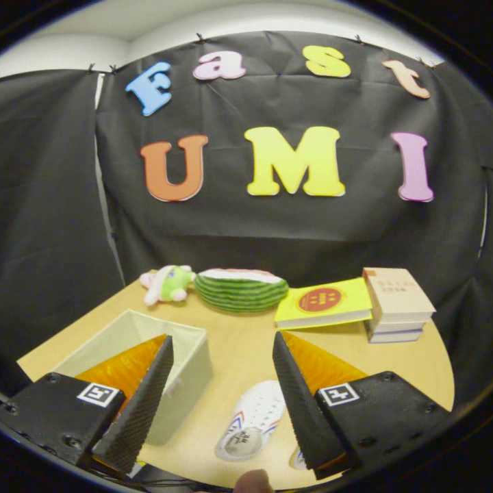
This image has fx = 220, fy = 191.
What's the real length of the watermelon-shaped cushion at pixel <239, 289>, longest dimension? roughly 28.1 centimetres
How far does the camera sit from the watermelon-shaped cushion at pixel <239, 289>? roughly 61.0 centimetres
